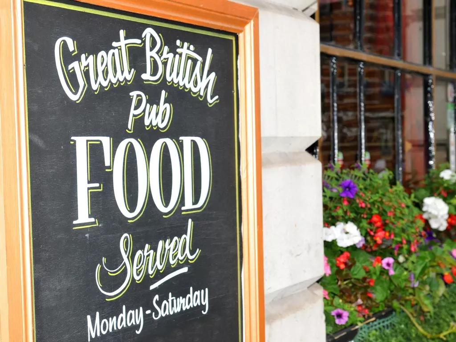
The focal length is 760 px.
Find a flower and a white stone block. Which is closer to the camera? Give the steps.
Flower: pixel (435, 212), depth ≈ 223.1 cm
White stone block: pixel (291, 223), depth ≈ 155.4 cm
Depths: 155.4 < 223.1
Closer: white stone block
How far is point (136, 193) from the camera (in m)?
1.228
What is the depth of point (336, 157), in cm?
202.5
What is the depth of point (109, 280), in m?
1.198
